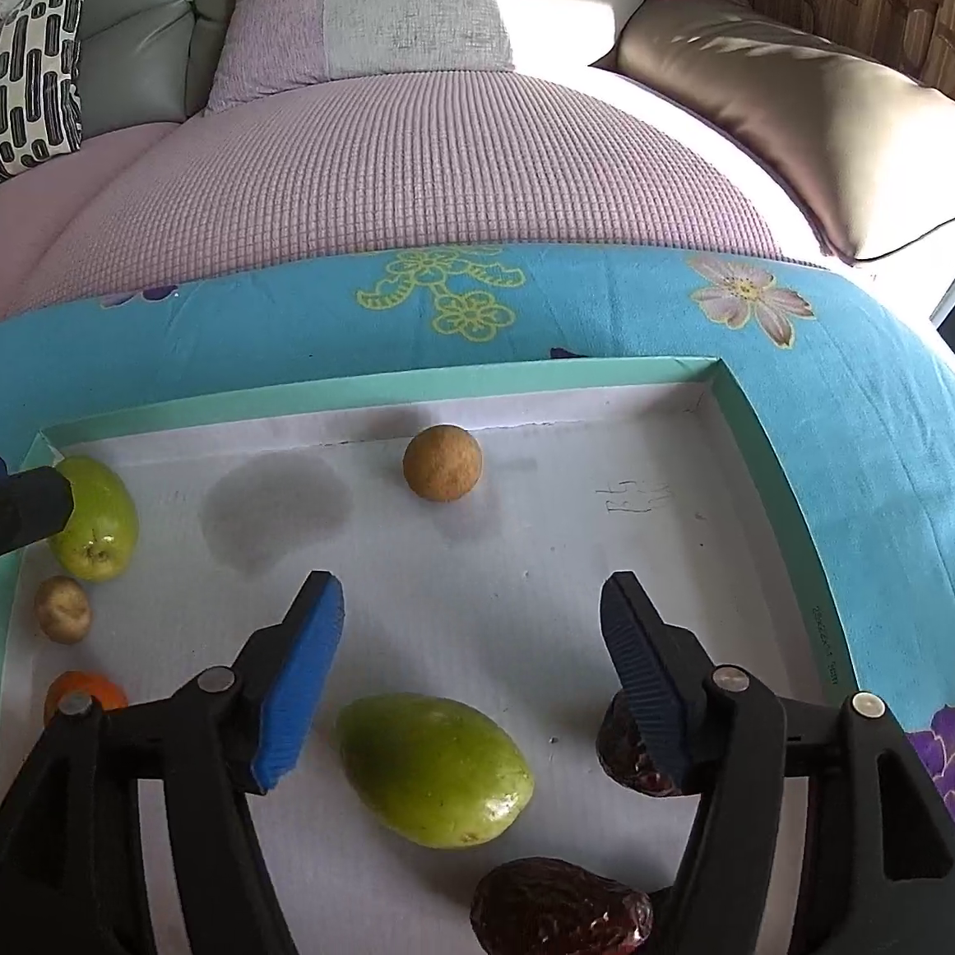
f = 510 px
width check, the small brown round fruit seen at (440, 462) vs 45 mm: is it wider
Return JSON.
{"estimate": false}

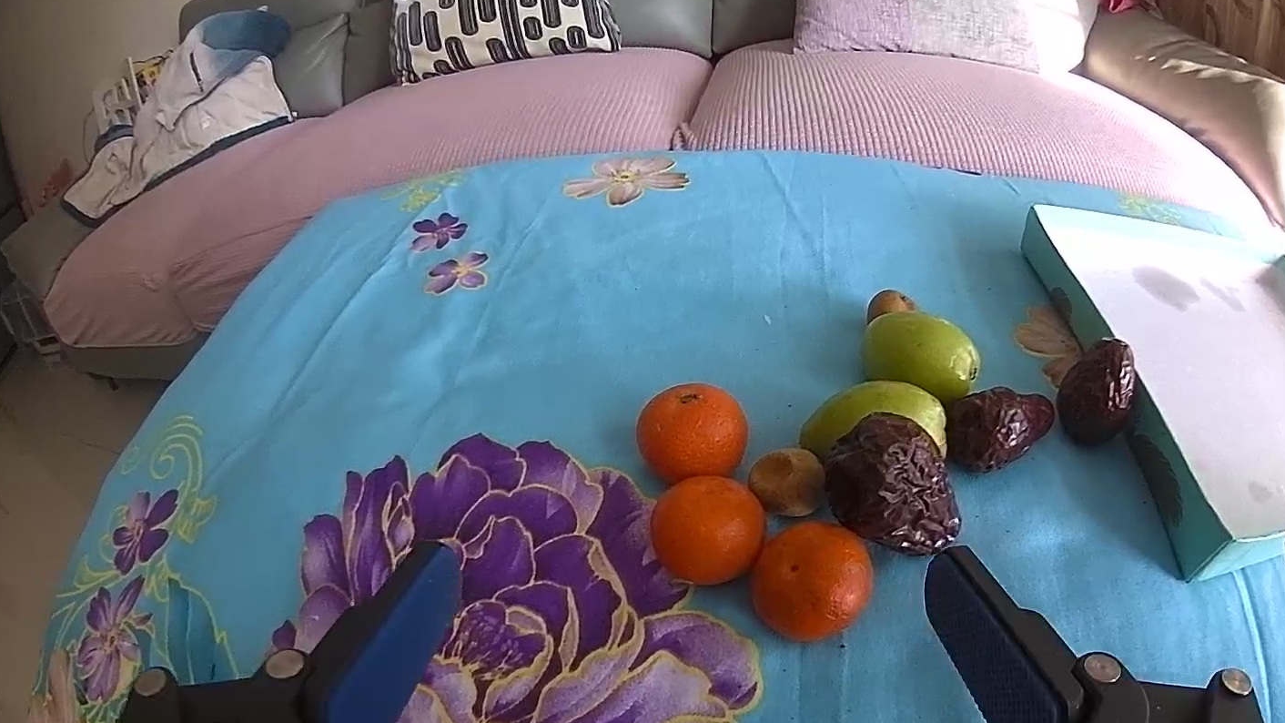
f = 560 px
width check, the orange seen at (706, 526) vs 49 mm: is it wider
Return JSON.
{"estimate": false}

